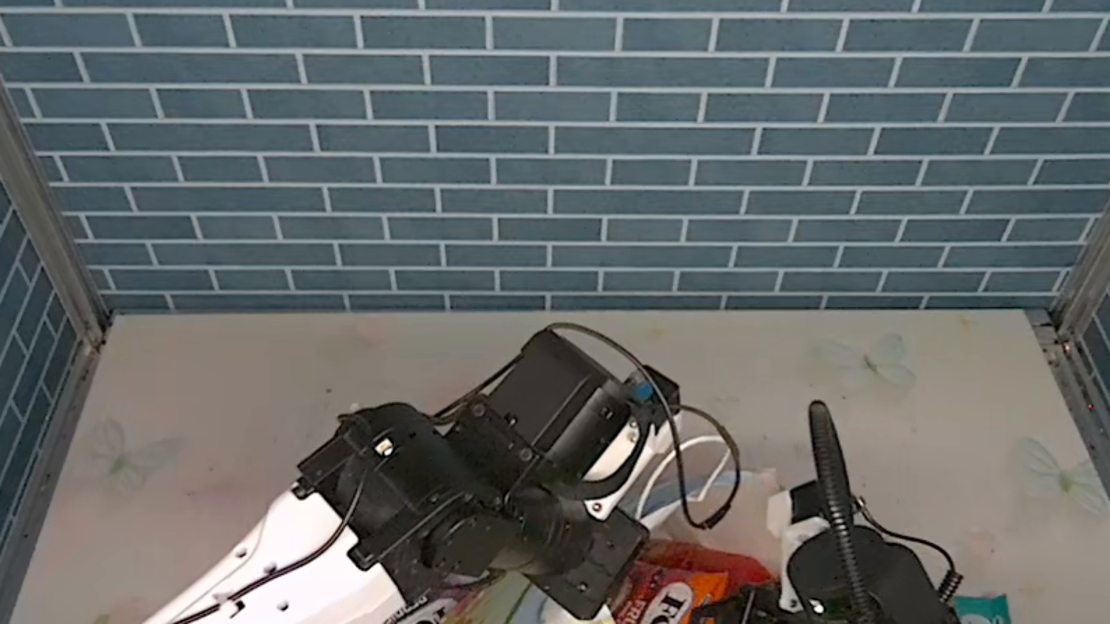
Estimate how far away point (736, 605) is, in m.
0.662
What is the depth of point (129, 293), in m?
1.247
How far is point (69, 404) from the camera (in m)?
1.215
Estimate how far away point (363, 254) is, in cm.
121.2
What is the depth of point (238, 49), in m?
1.001
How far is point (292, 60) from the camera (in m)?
1.011
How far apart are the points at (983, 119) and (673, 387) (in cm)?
65.5
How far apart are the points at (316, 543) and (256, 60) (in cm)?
71.3
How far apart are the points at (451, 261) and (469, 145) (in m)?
0.169
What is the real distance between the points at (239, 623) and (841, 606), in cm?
31.2
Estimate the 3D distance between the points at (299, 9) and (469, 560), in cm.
69.1
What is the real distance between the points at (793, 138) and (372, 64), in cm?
44.0
